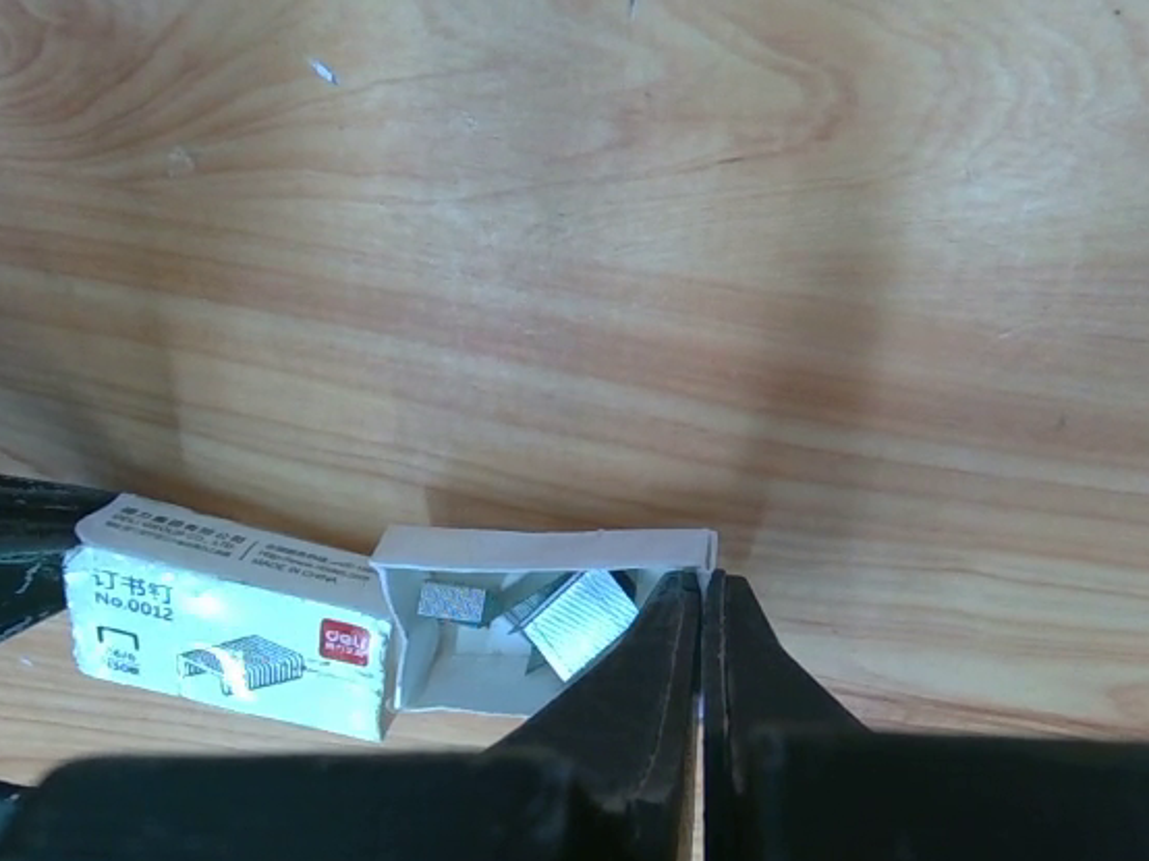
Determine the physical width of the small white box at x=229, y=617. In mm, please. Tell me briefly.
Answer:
32 mm, roughly.
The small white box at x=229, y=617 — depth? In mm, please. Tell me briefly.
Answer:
Roughly 148 mm from the viewpoint.
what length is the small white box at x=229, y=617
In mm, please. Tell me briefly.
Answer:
Estimated 56 mm.
